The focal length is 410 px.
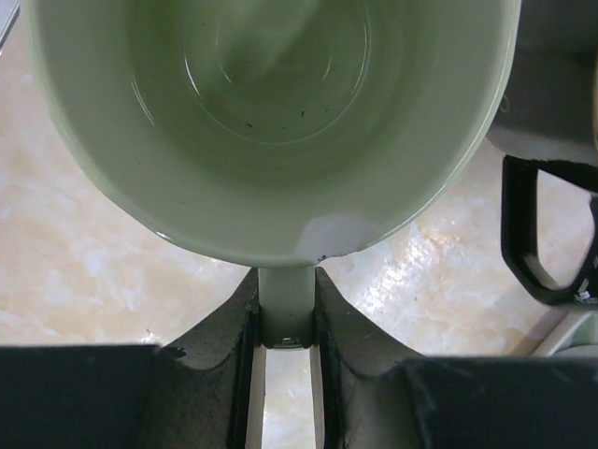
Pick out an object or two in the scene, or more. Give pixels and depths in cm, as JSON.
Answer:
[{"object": "green mug", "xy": [277, 123], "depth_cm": 13.7}]

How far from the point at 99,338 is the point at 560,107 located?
0.251 m

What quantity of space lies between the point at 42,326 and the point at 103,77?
204 mm

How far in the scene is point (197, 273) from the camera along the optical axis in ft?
0.740

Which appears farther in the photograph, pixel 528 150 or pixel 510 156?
pixel 510 156

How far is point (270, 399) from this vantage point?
253mm

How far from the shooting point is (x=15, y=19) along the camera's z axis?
0.185 meters

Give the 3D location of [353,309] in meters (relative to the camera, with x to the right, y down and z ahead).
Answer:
(0.014, 0.021, 0.101)

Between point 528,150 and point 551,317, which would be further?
point 551,317

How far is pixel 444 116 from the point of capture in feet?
0.290

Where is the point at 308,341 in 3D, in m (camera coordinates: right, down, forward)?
(0.003, 0.033, 0.113)

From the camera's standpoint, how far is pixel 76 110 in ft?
0.263

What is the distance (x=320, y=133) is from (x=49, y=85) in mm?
80

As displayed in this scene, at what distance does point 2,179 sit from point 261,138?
0.162 m

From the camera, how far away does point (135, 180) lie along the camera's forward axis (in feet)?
0.287

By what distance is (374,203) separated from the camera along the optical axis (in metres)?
0.093

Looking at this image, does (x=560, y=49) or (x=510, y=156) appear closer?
(x=560, y=49)

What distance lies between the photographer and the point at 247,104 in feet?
0.452
